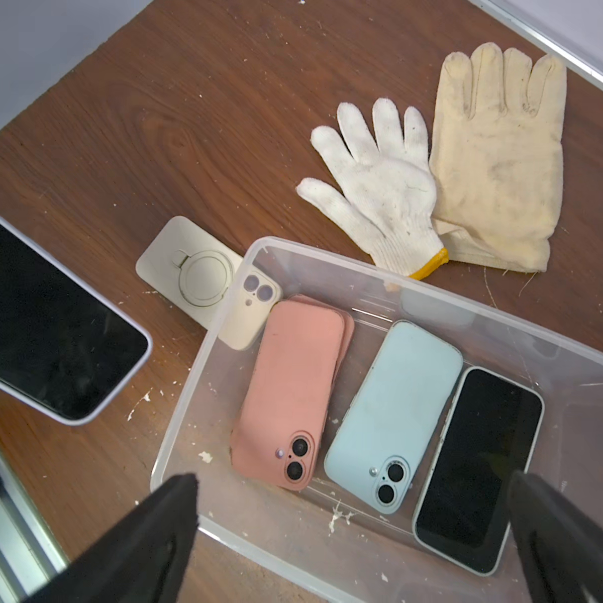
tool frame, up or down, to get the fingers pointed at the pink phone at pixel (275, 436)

down

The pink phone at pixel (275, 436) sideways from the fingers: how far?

1.9 inches left

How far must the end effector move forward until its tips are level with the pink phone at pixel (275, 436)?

6.0 inches

